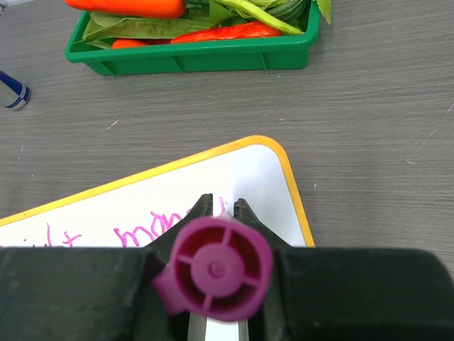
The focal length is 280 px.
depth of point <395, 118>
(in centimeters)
29.6 centimeters
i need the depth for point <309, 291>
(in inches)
1.2 inches
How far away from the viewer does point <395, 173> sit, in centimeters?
27.8 centimeters
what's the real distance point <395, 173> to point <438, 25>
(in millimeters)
187 millimeters
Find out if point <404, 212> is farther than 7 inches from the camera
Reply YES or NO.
YES
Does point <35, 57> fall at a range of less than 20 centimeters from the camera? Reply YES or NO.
NO
